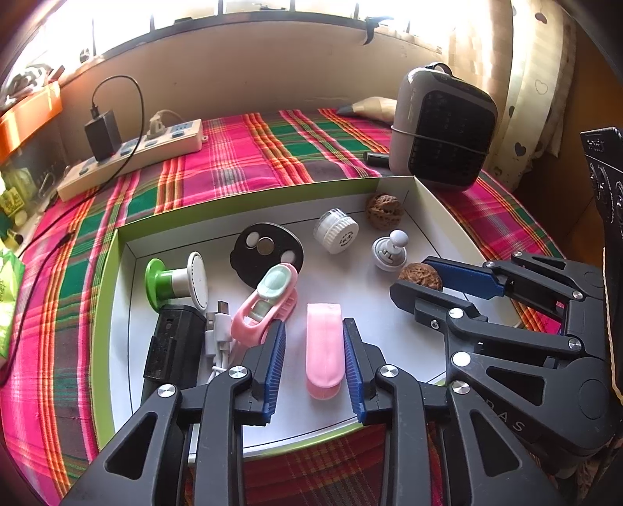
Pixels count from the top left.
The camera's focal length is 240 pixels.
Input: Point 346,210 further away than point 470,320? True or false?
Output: true
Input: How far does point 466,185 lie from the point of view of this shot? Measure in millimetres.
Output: approx. 223 mm
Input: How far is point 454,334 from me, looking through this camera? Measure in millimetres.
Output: approx. 88 mm
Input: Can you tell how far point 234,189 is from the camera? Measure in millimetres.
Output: approx. 211 mm
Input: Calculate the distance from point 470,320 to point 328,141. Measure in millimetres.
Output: approx. 288 mm
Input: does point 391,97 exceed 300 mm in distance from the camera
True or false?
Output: true
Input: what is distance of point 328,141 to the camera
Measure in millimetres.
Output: approx. 297 mm
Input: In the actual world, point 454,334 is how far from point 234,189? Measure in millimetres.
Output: approx. 210 mm
